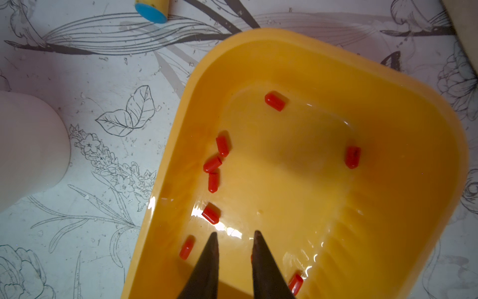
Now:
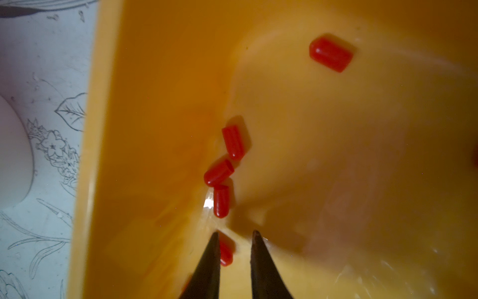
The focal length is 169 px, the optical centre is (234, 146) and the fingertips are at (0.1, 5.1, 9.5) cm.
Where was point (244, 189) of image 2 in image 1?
[226, 175]
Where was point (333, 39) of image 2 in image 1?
[276, 94]
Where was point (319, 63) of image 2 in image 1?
[269, 105]
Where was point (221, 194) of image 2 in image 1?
[213, 178]
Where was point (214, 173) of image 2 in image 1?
[210, 164]
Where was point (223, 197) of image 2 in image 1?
[214, 179]
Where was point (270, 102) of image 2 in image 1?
[244, 124]
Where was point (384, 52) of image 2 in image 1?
[300, 103]
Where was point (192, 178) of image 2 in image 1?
[195, 167]
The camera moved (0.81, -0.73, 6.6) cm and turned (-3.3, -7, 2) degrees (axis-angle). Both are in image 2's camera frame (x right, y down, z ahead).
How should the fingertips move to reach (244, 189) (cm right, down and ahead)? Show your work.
Match in image 1: (226, 175)
Lens distortion: small
Corrected for the turn = (226, 175) rotated by (3.3, 7, -2) degrees = (248, 165)
Disparity in y = 165 - 189 = -24 px
Pixels from centre = 165 - 146 = 19 px
Depth = (focal length * move down - pixels from centre * move ahead) / disparity = (169 * (-0.73) - 19 * 6.6) / (-24) = (-123.37 - 125.4) / (-24) = -248.77 / (-24) = 10.4 cm
Right of the camera = (x - centre x) * depth / focal length = (244 - 234) * 10.4 / 169 = 0.6 cm
Down from the camera = (y - centre y) * depth / focal length = (189 - 146) * 10.4 / 169 = 2.6 cm
From the fingertips = (right, down, depth) - fingertips = (0.6, 2.6, 10.4) - (0.1, 5.1, 9.5) = (0.5, -2.5, 0.9) cm
Would closing now pinch that exact spot? no
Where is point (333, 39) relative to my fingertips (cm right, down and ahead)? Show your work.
Match in image 1: (276, 94)
Lens distortion: small
Corrected for the turn = (276, 94) rotated by (3.3, 7, -2) degrees = (298, 79)
Disparity in y = 79 - 39 = 40 px
Pixels from centre = 79 - 146 = -67 px
Depth = (focal length * move down - pixels from centre * move ahead) / disparity = (169 * (-0.73) - (-67) * 6.6) / 40 = (-123.37 - (-442.2)) / 40 = 318.83 / 40 = 8.0 cm
Right of the camera ~ 4.7 cm
Down from the camera ~ -4.7 cm
From the fingertips = (right, down, depth) - fingertips = (4.7, -4.7, 8.0) - (0.1, 5.1, 9.5) = (4.6, -9.8, -1.5) cm
Would closing now pinch that exact spot? no
